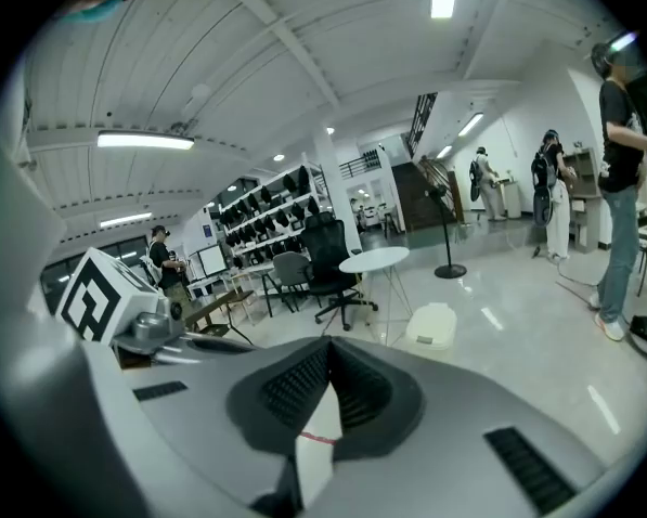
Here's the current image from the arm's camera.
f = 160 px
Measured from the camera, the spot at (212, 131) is 1.85 metres away.
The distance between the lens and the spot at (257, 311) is 2.51 metres.
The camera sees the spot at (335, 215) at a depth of 2.47 metres.
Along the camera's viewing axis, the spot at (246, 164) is 2.93 metres out.
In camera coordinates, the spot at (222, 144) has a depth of 2.23 metres.
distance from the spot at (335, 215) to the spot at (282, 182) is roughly 0.95 metres
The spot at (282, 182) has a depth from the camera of 2.30 metres.
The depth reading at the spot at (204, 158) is 2.41 metres.
